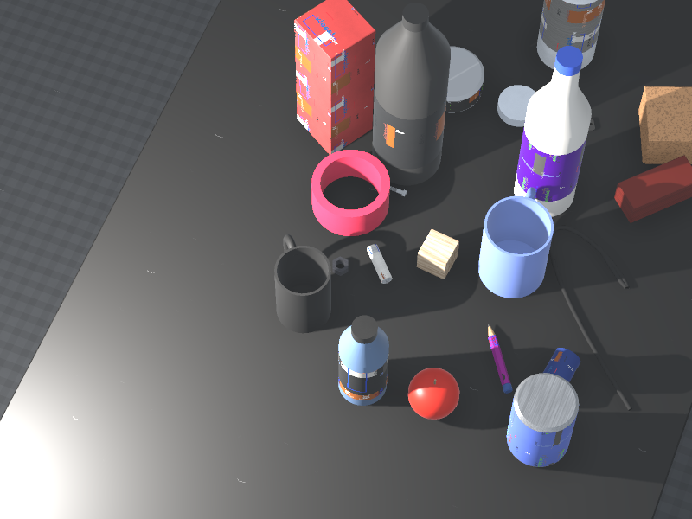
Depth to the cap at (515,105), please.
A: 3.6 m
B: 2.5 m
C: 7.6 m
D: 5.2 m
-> B: 2.5 m
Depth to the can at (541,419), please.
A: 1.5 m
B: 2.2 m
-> B: 2.2 m
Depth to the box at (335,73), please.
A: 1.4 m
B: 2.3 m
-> B: 2.3 m
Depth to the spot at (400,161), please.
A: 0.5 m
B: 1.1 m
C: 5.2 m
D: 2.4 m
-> D: 2.4 m
